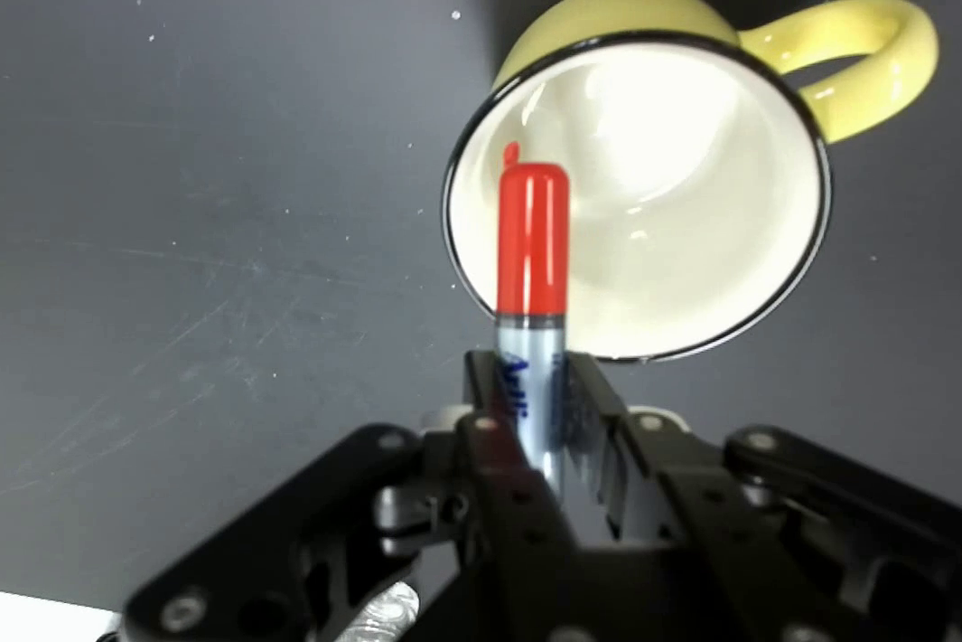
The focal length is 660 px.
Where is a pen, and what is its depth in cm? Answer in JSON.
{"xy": [529, 354], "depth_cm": 16.2}
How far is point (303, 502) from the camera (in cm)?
10.3
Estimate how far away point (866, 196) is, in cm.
25.0
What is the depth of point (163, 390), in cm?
39.4
